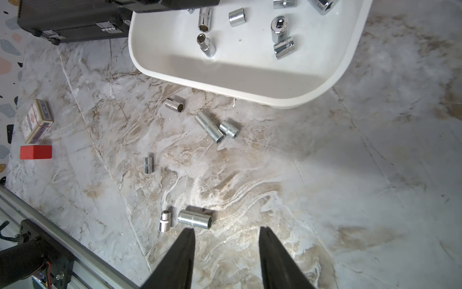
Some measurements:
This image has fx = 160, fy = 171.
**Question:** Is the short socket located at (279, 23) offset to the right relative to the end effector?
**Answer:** Yes

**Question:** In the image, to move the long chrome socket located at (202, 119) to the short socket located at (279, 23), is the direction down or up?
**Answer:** Up

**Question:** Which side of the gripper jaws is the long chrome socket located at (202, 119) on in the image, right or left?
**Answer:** Left

